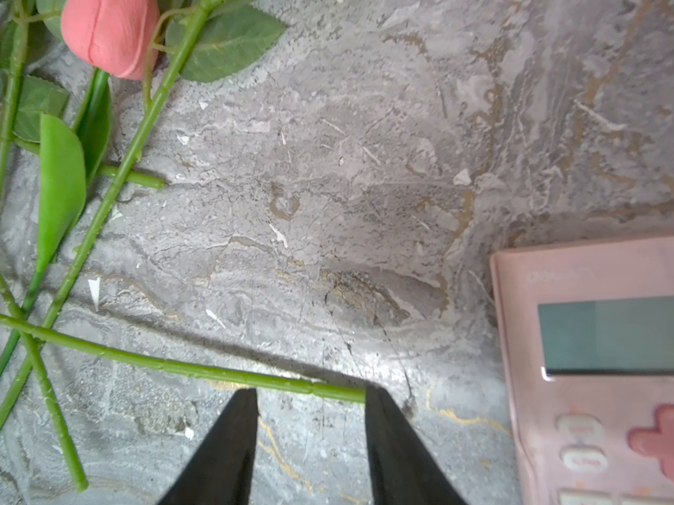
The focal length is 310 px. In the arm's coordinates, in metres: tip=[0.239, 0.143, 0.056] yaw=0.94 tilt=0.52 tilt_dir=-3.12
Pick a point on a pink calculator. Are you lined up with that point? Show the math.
Pink calculator: pixel (642, 325)
Where the gripper would land: (352, 338)
Offset right in the image ~ 0.095 m
Offset up in the image ~ 0.023 m
Image right, in the arm's axes = (cos(yaw), sin(yaw)) = (cos(0.94), sin(0.94)) = (0.590, 0.808)
Image up, in the arm's axes = (-sin(yaw), cos(yaw)) = (-0.808, 0.590)
Move = offset right * image right + offset up * image up = 0.095 * (0.590, 0.808) + 0.023 * (-0.808, 0.590) = (0.037, 0.090) m
New position = tip + move = (0.239, 0.143) + (0.037, 0.090) = (0.276, 0.233) m
Length of the move = sqrt(0.037**2 + 0.090**2) = 0.097 m
Lined up (within 0.02 m)? 0.097 >= 0.02, so no
